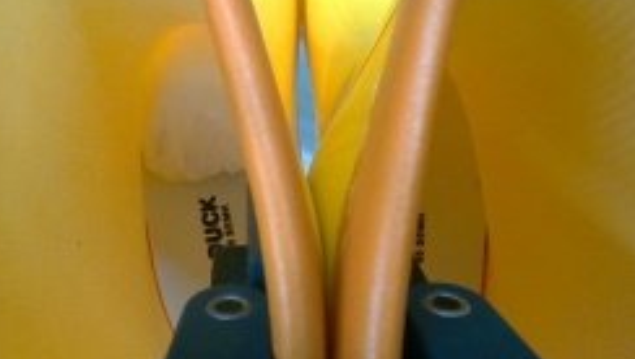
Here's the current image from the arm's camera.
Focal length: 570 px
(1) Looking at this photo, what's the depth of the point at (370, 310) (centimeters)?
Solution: 6.7 cm
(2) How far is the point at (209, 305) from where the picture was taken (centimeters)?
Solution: 7.4 cm
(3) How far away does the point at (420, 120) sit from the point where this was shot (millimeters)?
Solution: 69 mm
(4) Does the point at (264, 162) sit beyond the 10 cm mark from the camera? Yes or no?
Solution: No
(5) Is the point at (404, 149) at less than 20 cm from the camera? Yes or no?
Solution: Yes
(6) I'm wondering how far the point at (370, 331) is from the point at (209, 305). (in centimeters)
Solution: 2.2 cm
